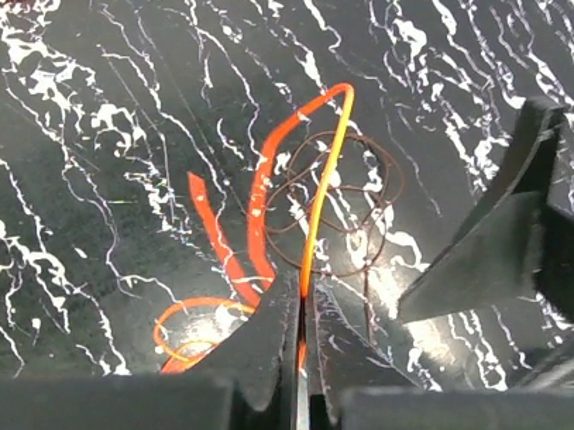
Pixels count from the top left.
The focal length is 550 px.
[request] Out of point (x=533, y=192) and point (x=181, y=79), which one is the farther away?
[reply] point (x=181, y=79)
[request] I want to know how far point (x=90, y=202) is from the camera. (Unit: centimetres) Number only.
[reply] 43.9
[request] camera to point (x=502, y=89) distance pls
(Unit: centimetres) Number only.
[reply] 58.7
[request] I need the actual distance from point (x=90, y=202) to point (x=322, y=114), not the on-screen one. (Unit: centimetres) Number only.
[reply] 21.9
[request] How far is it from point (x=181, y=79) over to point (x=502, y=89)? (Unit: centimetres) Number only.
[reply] 34.3
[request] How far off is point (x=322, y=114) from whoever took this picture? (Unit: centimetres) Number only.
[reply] 51.6
